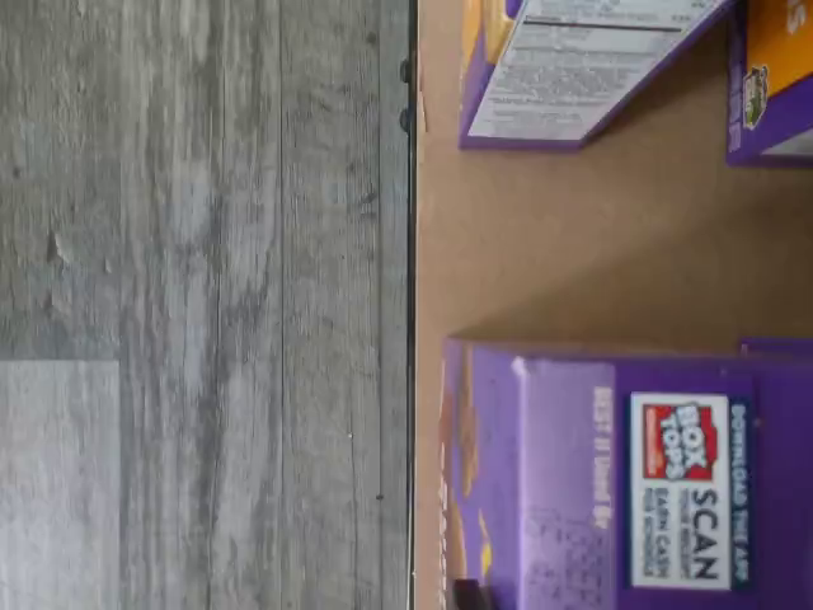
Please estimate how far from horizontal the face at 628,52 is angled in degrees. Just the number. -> 89
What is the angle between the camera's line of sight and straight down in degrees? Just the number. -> 1
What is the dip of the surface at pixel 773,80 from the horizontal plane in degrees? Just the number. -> 89
